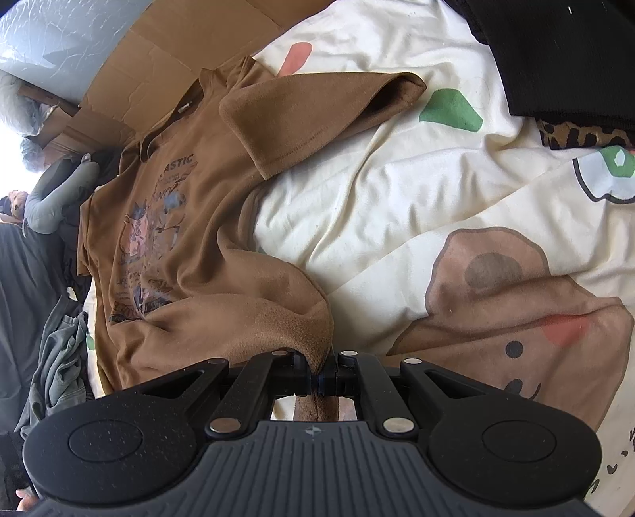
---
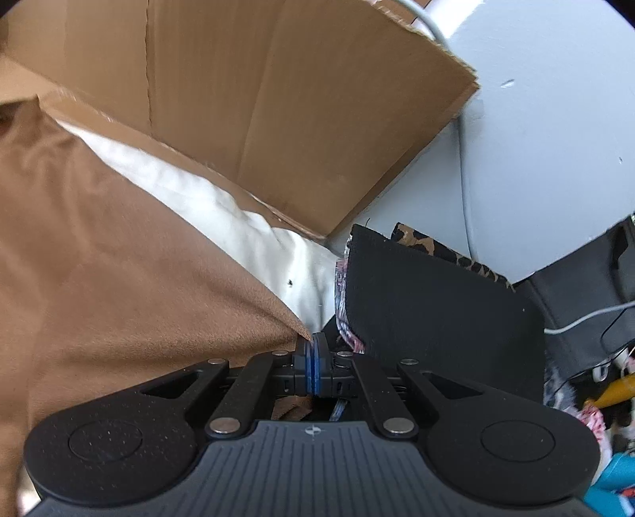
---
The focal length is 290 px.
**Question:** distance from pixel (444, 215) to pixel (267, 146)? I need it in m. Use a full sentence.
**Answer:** The real-world distance between pixel (444, 215) and pixel (267, 146) is approximately 0.164 m.

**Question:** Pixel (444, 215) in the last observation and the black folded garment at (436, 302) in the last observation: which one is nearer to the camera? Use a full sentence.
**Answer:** Of pixel (444, 215) in the last observation and the black folded garment at (436, 302) in the last observation, the camera is closer to the black folded garment at (436, 302) in the last observation.

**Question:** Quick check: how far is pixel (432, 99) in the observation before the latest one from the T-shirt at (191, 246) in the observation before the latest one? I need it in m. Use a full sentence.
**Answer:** Measured point to point, pixel (432, 99) in the observation before the latest one and the T-shirt at (191, 246) in the observation before the latest one are 0.292 m apart.

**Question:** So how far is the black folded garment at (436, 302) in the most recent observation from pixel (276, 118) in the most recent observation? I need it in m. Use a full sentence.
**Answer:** A string stretched from the black folded garment at (436, 302) in the most recent observation to pixel (276, 118) in the most recent observation would measure 0.170 m.

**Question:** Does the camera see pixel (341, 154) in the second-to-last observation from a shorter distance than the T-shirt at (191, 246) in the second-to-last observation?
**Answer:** yes

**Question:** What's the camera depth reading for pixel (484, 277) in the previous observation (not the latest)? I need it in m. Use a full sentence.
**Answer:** The distance between the lens and pixel (484, 277) in the previous observation (not the latest) is 0.151 m.

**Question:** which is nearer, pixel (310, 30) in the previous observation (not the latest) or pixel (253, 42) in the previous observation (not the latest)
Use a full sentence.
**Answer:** Between pixel (310, 30) in the previous observation (not the latest) and pixel (253, 42) in the previous observation (not the latest), the one that comes first in depth is pixel (310, 30) in the previous observation (not the latest).

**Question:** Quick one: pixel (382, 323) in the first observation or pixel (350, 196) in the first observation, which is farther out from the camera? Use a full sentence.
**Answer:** Out of pixel (350, 196) in the first observation and pixel (382, 323) in the first observation, the one further from the camera is pixel (350, 196) in the first observation.

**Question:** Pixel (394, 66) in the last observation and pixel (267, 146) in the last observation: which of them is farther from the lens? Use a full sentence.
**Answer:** From the camera's viewpoint, the farther of pixel (394, 66) in the last observation and pixel (267, 146) in the last observation is pixel (267, 146) in the last observation.

